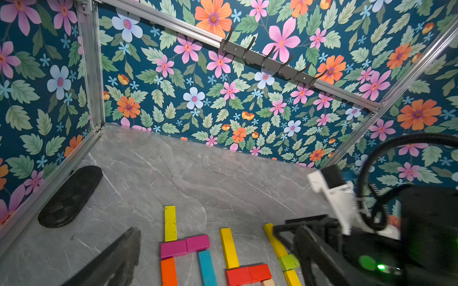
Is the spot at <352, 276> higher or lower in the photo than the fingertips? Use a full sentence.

In the photo, the spot at <352, 276> appears lower than the fingertips.

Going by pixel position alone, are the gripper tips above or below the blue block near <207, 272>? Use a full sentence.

In the 2D image, the gripper tips are above the blue block near <207, 272>.

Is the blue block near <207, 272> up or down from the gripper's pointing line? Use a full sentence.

To aim directly at the blue block near <207, 272>, the end effector must shift, in its own frame, down.

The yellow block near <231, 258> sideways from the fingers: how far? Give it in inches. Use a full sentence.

I need to move sideways to line up with the yellow block near <231, 258>, and the move is 1.0 in to the right.

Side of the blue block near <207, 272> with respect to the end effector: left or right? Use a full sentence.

To reach the blue block near <207, 272>, the hand has to go left.

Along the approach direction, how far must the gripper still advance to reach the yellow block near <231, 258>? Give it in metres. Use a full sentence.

The approach-axis offset between the TCP and the yellow block near <231, 258> is 0.175 m.

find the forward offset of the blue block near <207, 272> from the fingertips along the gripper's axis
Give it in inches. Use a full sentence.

Depth-wise, along the approach, the blue block near <207, 272> lies in front of the fingers by 5.5 in.

